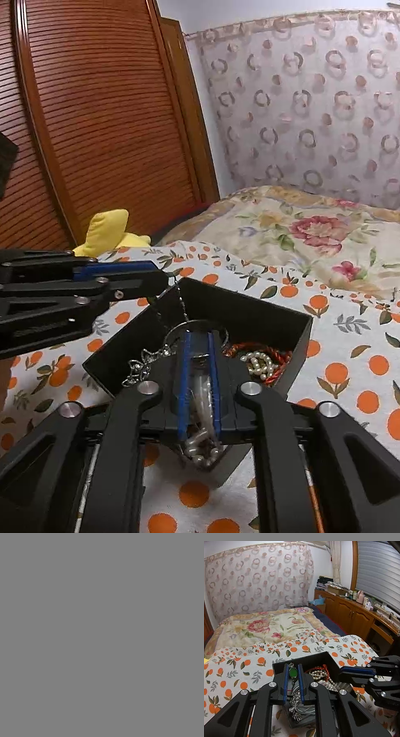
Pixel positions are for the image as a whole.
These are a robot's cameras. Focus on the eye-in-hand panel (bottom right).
Query: Camera distance of the black jewelry box at (325, 660)?
Result: ~0.7ft.
Query: Looking at this photo, what's the depth of point (285, 645)?
Result: ~2.2ft.
Query: How much distance separates the camera from point (275, 580)?
Result: ~5.1ft.
Query: Give the depth of point (244, 589) relative to the camera.
Result: ~4.5ft.
Query: Which is the closer of the two, point (343, 605) or point (361, 616)?
Result: Point (361, 616).
Query: Kindly provide the distance between point (312, 619) and point (315, 568).
Result: ~5.0ft.
